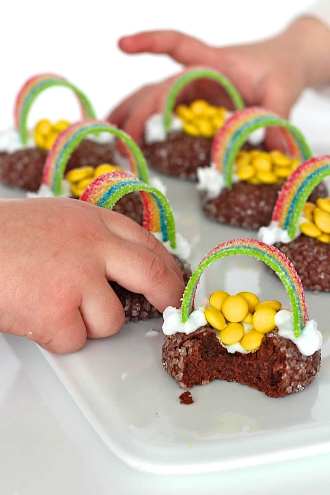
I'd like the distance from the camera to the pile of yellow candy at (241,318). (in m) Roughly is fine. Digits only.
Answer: 0.40
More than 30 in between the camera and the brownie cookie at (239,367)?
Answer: No.
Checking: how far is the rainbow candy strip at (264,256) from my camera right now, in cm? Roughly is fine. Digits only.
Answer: 39
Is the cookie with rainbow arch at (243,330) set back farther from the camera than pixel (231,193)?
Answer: No.
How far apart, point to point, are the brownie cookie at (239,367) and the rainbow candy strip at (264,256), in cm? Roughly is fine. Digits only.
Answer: 4
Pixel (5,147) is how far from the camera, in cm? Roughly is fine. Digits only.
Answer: 58
